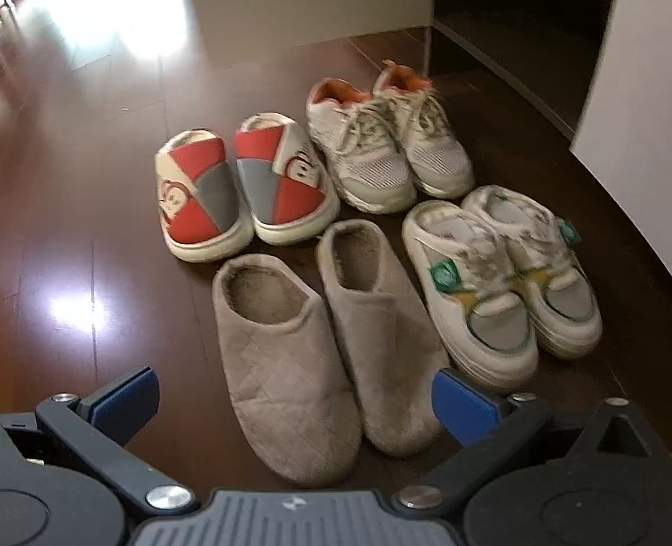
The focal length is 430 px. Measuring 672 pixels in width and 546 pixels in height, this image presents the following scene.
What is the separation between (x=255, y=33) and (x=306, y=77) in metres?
0.19

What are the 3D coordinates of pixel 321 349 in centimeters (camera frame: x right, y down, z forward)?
(-1.3, 7.4, 41.0)

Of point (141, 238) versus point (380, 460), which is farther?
point (141, 238)

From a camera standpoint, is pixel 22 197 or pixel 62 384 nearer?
pixel 62 384

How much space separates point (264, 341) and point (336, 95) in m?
0.40

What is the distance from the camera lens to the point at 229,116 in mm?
690

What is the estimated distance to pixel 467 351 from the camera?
16.54 inches

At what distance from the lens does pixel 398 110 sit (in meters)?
0.58

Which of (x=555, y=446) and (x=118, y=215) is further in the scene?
(x=118, y=215)

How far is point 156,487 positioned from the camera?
0.06 m

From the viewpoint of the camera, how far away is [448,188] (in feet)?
1.82

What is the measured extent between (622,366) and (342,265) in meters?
0.36

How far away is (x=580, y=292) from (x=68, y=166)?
832mm

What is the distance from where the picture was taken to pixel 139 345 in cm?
45.7

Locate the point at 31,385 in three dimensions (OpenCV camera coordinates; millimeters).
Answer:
(-375, 139, 423)

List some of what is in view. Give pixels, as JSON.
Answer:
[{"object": "open shoe cabinet", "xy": [514, 0]}]

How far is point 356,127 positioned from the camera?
561 mm

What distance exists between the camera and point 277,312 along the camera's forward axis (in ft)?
1.50
